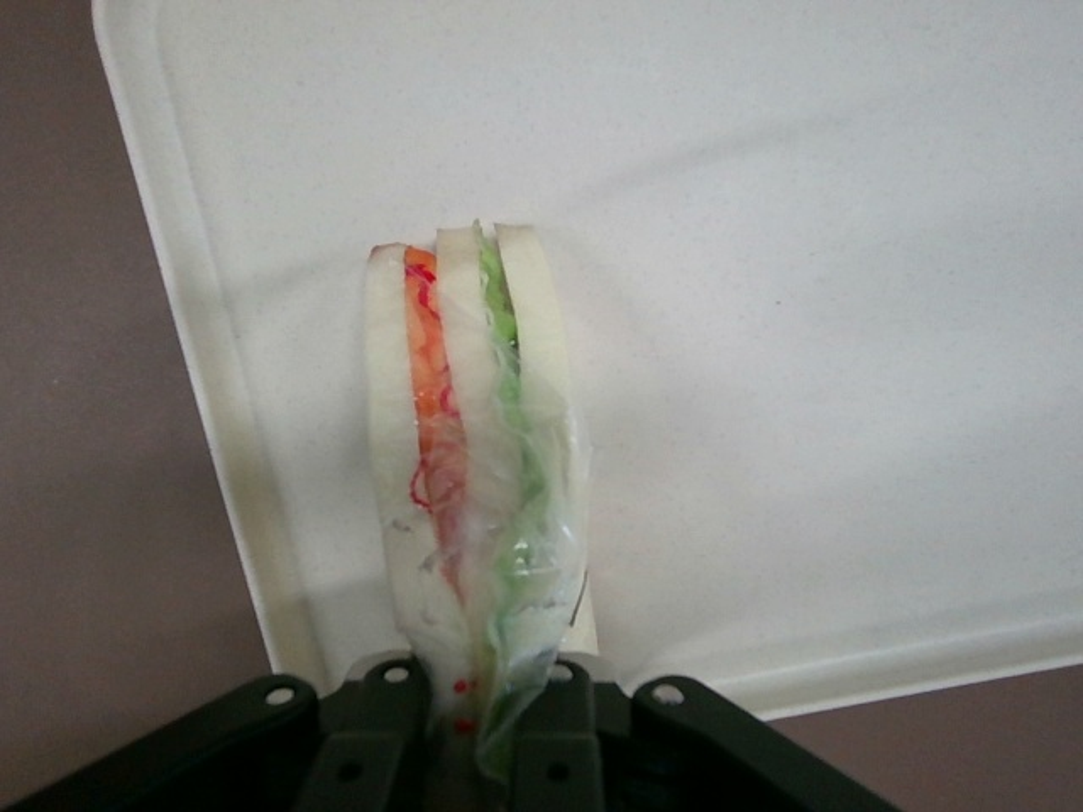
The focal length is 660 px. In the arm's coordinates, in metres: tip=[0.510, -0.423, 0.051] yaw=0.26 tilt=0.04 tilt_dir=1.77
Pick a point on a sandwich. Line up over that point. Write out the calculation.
Sandwich: at (476, 491)
Spot straight below the gripper: (497, 625)
Gap right in the picture ~ 0.000 m
Gap up in the picture ~ 0.042 m
Picture right, in the arm's axes = (cos(yaw), sin(yaw)) = (cos(0.26), sin(0.26)) = (0.966, 0.257)
Picture up, in the arm's axes = (-sin(yaw), cos(yaw)) = (-0.257, 0.966)
Move = gap right * picture right + gap up * picture up = 0.000 * (0.966, 0.257) + 0.042 * (-0.257, 0.966) = (-0.011, 0.041) m
New position = tip + move = (0.510, -0.423) + (-0.011, 0.041) = (0.499, -0.382) m
Distance to move = sqrt((-0.011)**2 + 0.041**2) = 0.042 m
Already lined up (within 0.02 m)? 0.042 >= 0.02, so no
